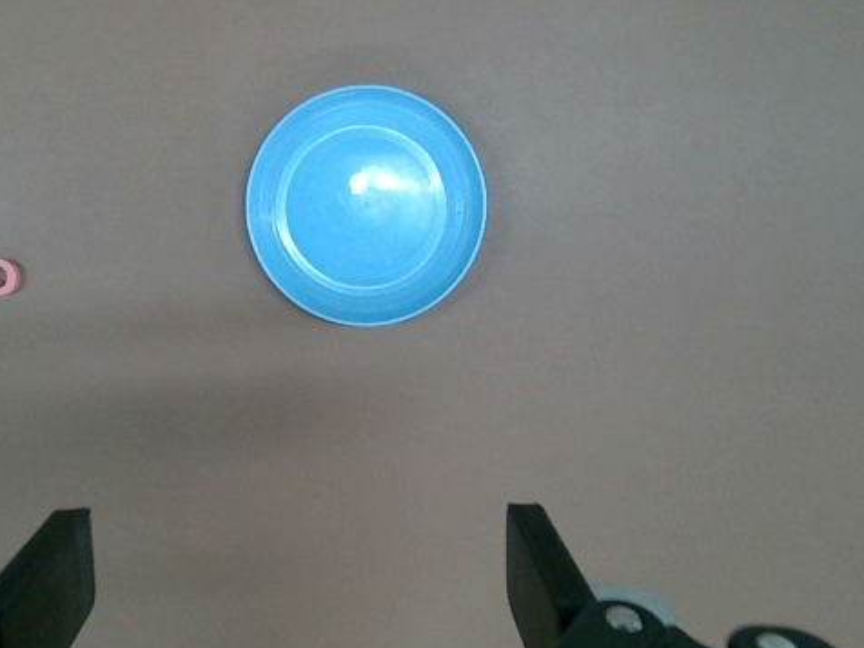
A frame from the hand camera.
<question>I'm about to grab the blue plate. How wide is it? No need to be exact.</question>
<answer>Roughly 197 mm.</answer>
